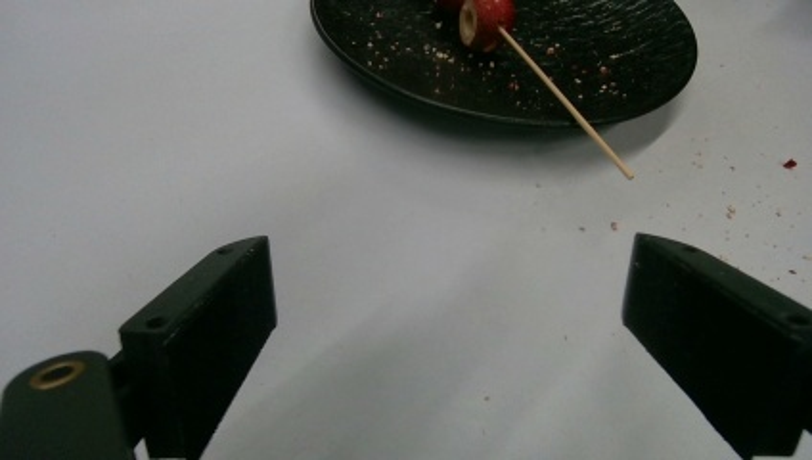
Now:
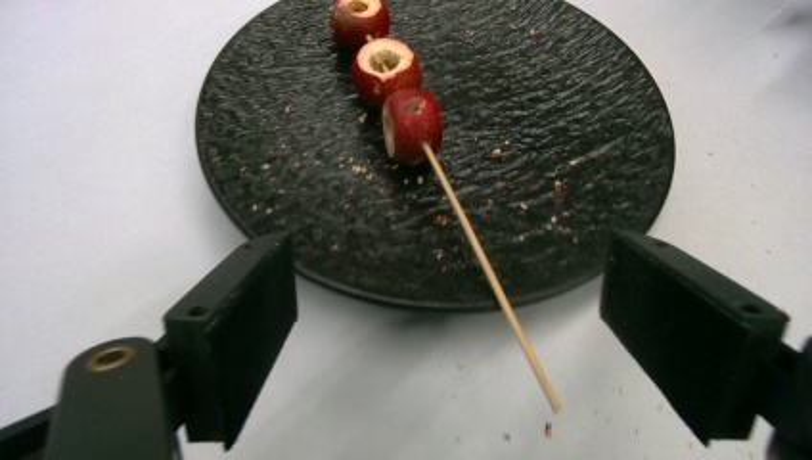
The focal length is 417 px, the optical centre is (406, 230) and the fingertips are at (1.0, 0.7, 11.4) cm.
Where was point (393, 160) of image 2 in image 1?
[470, 47]
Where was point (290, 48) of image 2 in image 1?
out of view
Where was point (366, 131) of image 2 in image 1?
[442, 34]
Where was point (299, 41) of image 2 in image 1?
out of view
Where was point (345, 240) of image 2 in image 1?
[443, 88]
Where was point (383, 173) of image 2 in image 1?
[461, 59]
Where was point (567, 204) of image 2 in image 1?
[613, 79]
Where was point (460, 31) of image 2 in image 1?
out of view
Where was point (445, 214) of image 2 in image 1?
[516, 84]
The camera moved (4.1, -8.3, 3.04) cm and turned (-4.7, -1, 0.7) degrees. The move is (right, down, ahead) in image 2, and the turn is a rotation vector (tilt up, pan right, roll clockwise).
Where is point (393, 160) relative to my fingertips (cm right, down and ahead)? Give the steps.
Match in image 1: (470, 47)
Lens distortion: small
Corrected for the turn = (470, 47) rotated by (4.7, 1, -0.7) degrees = (478, 3)
Disparity in y = 3 - 160 = -157 px
Pixels from centre = 3 - 230 = -227 px
Depth = (focal length * move down - pixels from centre * move ahead) / disparity = (417 * (-8.3) - (-227) * 3.04) / (-157) = (-3461.1 - (-690.08)) / (-157) = -2771.02 / (-157) = 17.6 cm
Right of the camera = (x - centre x) * depth / focal length = (393 - 406) * 17.6 / 417 = -0.5 cm
Down from the camera = (y - centre y) * depth / focal length = (160 - 230) * 17.6 / 417 = -3.0 cm
From the fingertips = (right, down, depth) - fingertips = (-0.5, -3.0, 17.6) - (1.0, 0.7, 11.4) = (-1.5, -3.7, 6.2) cm
Would closing now pinch that exact spot? no
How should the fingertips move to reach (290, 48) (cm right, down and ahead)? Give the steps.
Match in image 1: out of view, so can't triangulate
Depth by eye ≈ 20.7 cm
Right of the camera = (x - centre x) * depth / focal length = (290 - 406) * 20.7 / 417 = -5.8 cm
Down from the camera = (y - centre y) * depth / focal length = (48 - 230) * 20.7 / 417 = -9.0 cm
From the fingertips = (right, down, depth) - fingertips = (-5.8, -9.0, 20.7) - (1.0, 0.7, 11.4) = (-6.8, -9.7, 9.3) cm
Would closing now pinch that exact spot? no
